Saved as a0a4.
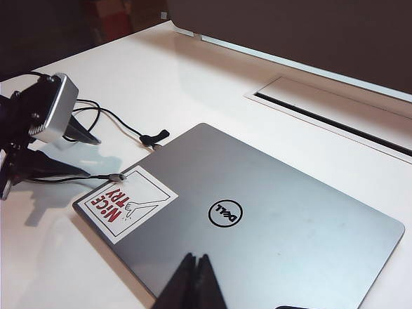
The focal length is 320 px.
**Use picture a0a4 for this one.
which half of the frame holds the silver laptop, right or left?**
right

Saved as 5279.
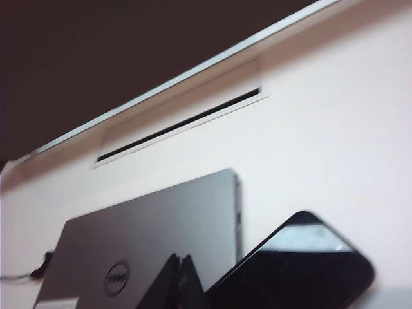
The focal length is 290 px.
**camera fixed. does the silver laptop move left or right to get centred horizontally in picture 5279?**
right

